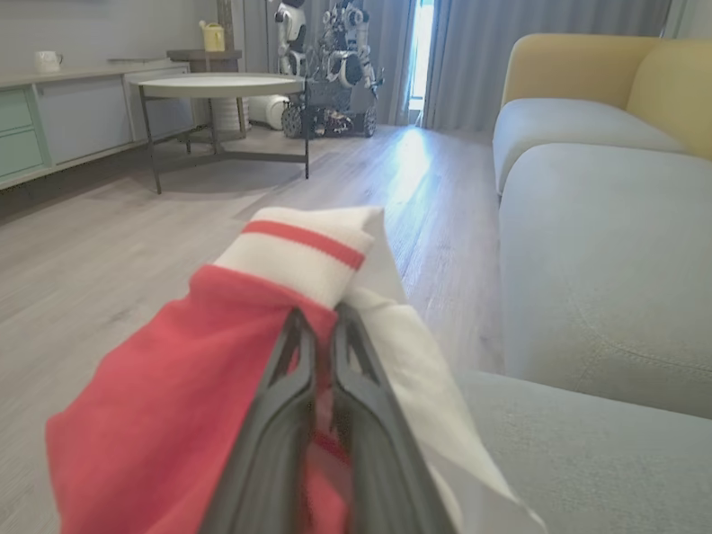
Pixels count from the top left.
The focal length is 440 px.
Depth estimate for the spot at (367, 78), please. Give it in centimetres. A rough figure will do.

316 centimetres.

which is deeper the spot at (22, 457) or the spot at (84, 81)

The spot at (84, 81).

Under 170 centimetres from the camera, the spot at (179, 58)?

No.

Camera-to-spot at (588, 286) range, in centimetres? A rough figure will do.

62 centimetres.

